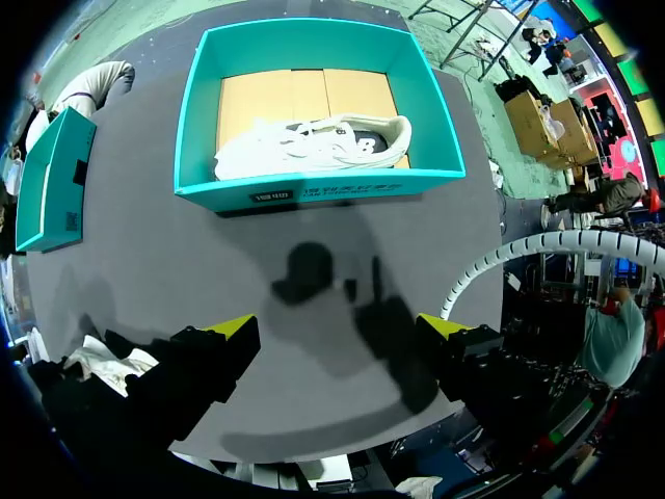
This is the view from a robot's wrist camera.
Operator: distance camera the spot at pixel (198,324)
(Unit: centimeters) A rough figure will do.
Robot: 31 cm
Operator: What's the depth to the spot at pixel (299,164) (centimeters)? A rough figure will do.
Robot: 26 cm
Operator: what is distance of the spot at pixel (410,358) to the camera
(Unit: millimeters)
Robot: 390 mm
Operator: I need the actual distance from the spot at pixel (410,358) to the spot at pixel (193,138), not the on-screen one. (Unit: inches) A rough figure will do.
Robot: 21 in
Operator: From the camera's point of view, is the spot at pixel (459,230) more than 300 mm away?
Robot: yes
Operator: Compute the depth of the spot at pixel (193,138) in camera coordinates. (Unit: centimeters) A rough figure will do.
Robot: 22 cm
